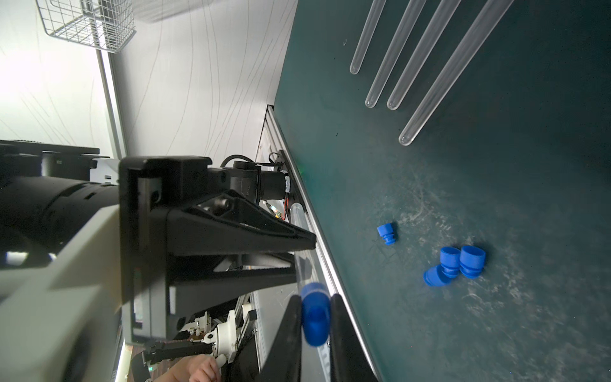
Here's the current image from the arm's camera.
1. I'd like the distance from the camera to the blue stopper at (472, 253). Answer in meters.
~0.161 m
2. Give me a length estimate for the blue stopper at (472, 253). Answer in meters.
~0.023 m
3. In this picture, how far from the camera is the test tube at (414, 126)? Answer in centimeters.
~22.1 cm
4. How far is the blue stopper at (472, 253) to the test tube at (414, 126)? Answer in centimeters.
~12.2 cm
